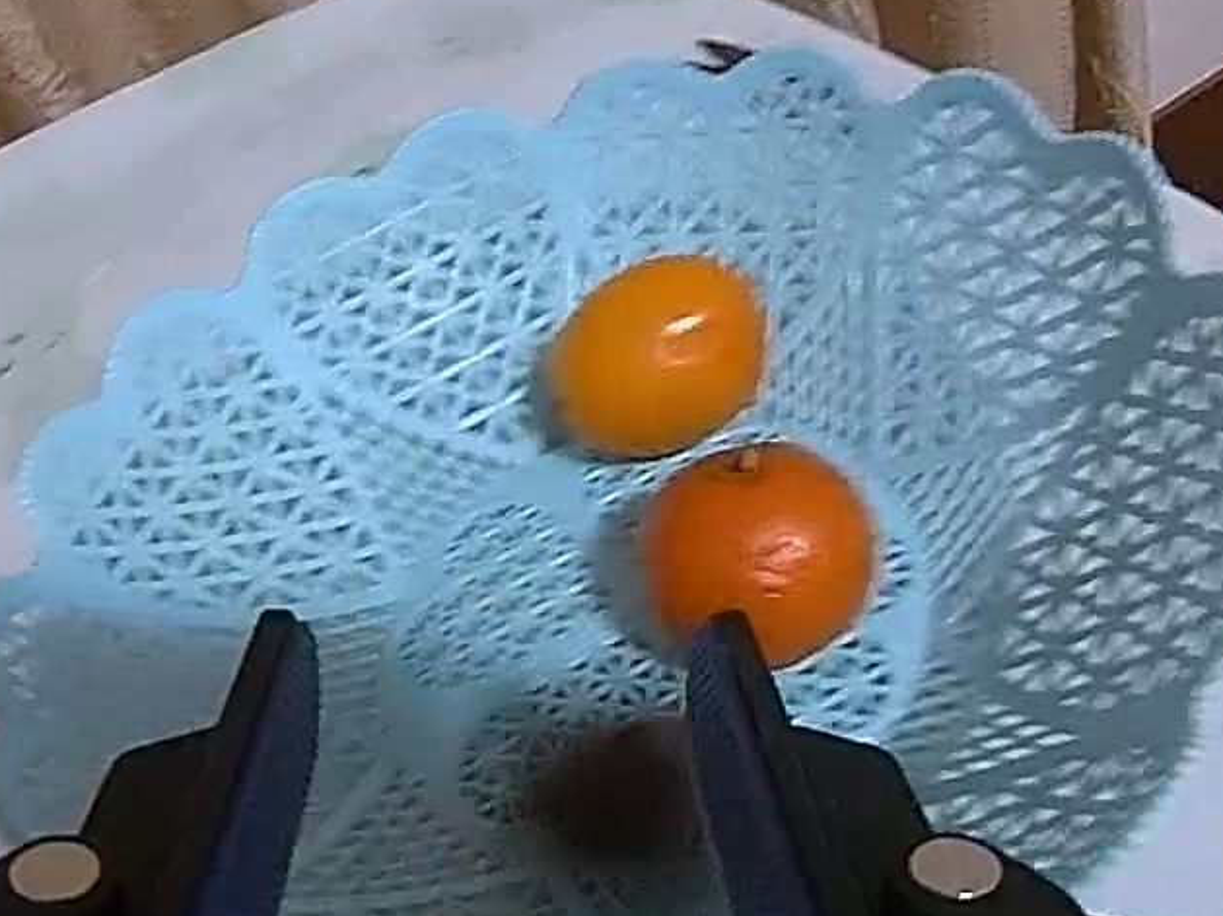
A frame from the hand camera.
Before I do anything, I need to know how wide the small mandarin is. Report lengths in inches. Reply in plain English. 1.5 inches
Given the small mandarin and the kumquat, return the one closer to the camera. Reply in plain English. Closer: the small mandarin
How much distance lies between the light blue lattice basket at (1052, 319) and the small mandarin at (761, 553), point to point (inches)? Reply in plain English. About 2.9 inches, straight-line.
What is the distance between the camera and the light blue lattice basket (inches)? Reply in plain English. About 7.8 inches.
